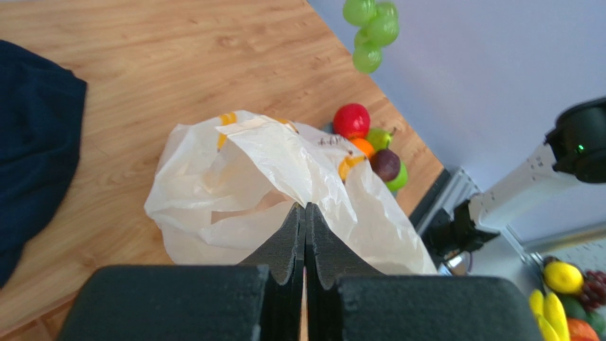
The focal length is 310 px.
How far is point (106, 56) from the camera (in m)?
0.505
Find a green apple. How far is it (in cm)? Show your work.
Location: (379, 138)
Opposite edges: (366, 139), (391, 140)
Span in pixels = sqrt((391 - 366)^2 + (140 - 139)^2) = 25 px
Physical span ≈ 5.2 cm
Distance = focal length * physical span / span in pixels = 310 * 5.2 / 25 = 64.5 cm
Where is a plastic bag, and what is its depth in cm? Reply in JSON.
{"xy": [226, 192], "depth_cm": 16.2}
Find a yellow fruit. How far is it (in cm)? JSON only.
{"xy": [562, 275], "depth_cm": 78.9}
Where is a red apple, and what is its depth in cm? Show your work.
Location: (352, 117)
Opposite edges: (333, 121), (369, 121)
Span in pixels = 369 - 333 = 36 px
Physical span ≈ 7.5 cm
Distance = focal length * physical span / span in pixels = 310 * 7.5 / 36 = 64.6 cm
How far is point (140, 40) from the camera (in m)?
0.552
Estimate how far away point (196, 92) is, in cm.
56.3
